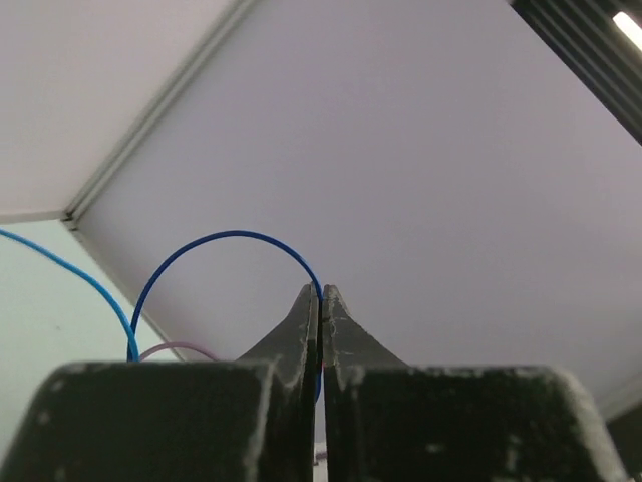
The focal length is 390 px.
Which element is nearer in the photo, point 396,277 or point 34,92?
point 34,92

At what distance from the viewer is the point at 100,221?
92.7 centimetres

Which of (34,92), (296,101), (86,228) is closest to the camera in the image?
(34,92)

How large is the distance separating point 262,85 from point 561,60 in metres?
0.55

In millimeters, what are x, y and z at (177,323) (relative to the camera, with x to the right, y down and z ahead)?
(-346, 187, 916)

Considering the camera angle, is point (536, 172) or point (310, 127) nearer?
point (536, 172)

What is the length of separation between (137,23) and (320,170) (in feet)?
1.32

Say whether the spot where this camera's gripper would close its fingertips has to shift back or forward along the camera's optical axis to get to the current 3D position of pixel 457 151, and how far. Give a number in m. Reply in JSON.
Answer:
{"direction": "forward", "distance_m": 0.581}

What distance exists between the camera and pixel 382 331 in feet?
2.68

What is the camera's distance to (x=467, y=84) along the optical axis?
709 millimetres

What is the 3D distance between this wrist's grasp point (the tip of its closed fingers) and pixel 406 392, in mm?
117

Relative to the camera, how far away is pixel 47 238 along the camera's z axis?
79.1 centimetres

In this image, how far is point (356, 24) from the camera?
2.431 feet

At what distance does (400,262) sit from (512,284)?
0.703 ft

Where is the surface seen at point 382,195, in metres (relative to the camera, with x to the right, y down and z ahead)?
(0.115, -0.096, 0.775)

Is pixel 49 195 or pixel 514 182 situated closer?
pixel 514 182

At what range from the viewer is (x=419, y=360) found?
810 millimetres

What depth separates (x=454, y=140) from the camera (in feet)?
2.39

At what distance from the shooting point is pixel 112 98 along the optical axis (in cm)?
74.5

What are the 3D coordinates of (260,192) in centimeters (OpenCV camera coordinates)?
(-13.6, -11.0, 83.1)

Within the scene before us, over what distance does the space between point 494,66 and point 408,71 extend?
0.15m

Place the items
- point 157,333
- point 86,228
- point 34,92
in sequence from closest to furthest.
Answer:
point 34,92 < point 157,333 < point 86,228

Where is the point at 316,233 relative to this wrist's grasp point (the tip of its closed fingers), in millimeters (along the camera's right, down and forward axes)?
(-15, -40, 667)

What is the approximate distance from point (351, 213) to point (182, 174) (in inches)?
15.29

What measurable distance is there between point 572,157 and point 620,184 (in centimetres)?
9.3

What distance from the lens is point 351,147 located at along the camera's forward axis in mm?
775

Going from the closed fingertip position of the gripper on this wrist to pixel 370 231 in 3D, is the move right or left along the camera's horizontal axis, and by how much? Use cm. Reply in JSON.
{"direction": "right", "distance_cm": 9.5}
